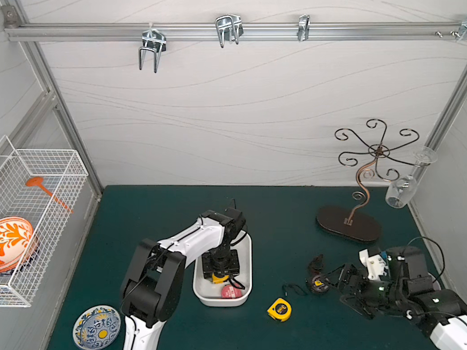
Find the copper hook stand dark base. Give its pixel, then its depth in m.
(356, 221), 1.110 m
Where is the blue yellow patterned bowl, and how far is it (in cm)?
(99, 325), 88.4 cm
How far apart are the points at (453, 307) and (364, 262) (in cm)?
22.6
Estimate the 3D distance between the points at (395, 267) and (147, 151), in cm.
87.1
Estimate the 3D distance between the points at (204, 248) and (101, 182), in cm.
74.2
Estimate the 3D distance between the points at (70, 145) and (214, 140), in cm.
46.6
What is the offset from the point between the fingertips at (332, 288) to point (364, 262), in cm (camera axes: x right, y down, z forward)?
6.7, -6.8, -3.1
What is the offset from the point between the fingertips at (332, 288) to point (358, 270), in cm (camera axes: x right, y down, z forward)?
3.4, -5.7, -8.2
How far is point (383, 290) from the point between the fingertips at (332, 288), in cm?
14.7
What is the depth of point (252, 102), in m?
1.015
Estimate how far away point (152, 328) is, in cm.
58.1
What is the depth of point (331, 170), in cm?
120.2
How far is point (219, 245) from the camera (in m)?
0.746
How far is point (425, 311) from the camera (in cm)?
54.7
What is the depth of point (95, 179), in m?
1.191
